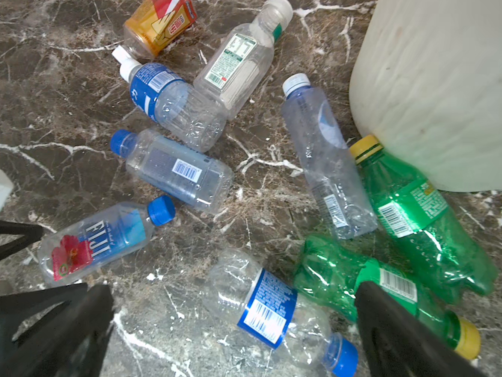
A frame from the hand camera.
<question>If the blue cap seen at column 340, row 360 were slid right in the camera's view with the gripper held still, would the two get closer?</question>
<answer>no</answer>
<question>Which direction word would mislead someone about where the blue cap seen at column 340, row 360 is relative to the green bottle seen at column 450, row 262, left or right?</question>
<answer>right</answer>
